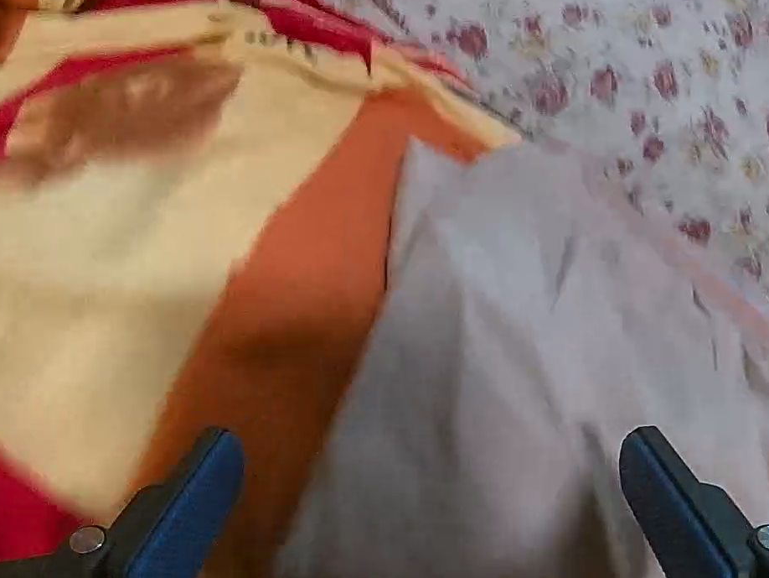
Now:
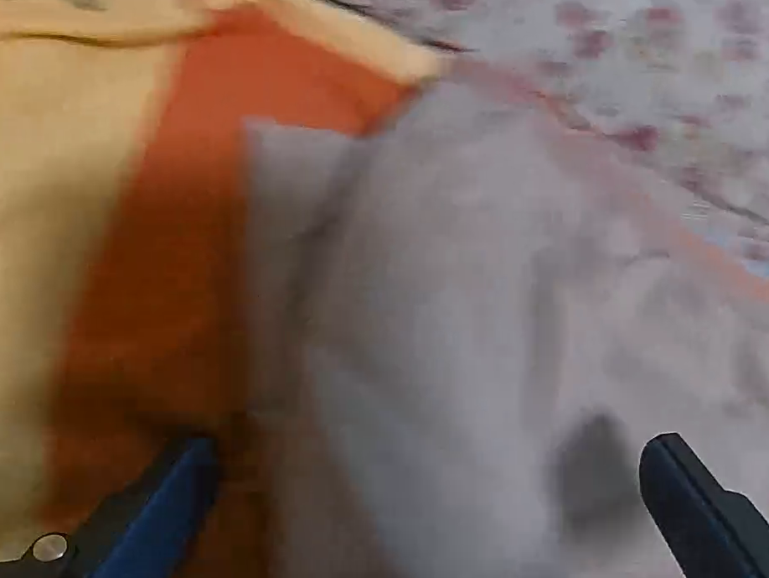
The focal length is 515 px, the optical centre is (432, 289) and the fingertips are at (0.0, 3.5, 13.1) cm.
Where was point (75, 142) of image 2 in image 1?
[303, 130]
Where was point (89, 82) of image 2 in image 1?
[312, 100]
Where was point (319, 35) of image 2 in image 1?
[454, 117]
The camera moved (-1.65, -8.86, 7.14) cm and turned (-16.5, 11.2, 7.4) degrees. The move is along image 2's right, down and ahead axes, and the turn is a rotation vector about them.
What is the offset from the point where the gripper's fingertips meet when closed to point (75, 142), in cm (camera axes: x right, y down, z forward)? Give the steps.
In image 1: (303, 130)
Lens distortion: too large to triangulate
Estimated depth ≈ 11.6 cm
Right of the camera ≈ -10.1 cm
Down from the camera ≈ -4.2 cm
From the fingertips = (right, down, depth) - fingertips = (-10.1, -4.2, 11.6) - (0.0, 3.5, 13.1) = (-10.1, -7.7, -1.5) cm
Between the fingers? no
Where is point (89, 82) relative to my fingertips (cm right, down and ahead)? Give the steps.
In image 1: (312, 100)
Lens distortion: too large to triangulate
Estimated depth ≈ 12.6 cm
Right of the camera ≈ -10.8 cm
Down from the camera ≈ -6.5 cm
From the fingertips = (right, down, depth) - fingertips = (-10.8, -6.5, 12.6) - (0.0, 3.5, 13.1) = (-10.8, -10.0, -0.5) cm
Between the fingers? no
